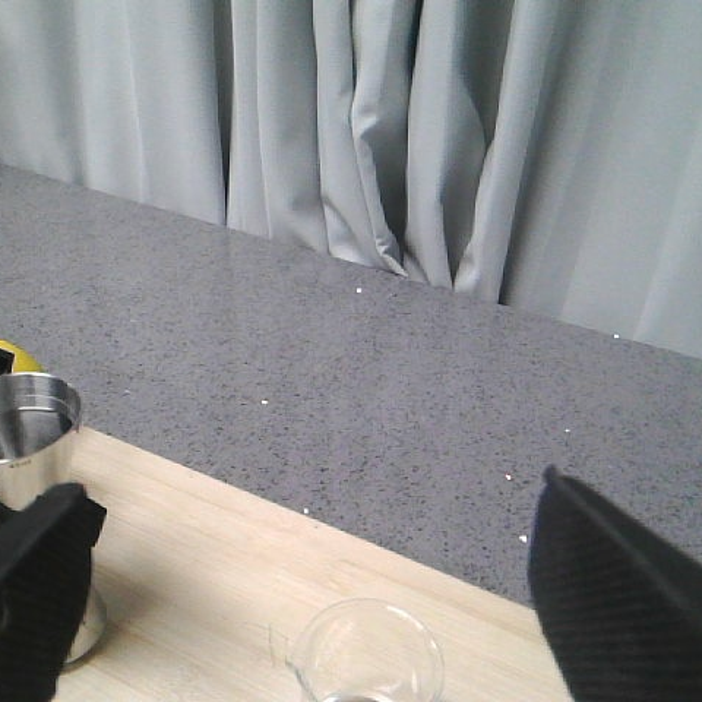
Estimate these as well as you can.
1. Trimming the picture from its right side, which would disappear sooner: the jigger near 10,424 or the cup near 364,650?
The cup.
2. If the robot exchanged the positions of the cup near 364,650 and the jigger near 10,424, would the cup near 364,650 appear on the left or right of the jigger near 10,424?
Left.
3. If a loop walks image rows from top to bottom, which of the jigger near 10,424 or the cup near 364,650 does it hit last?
The cup.
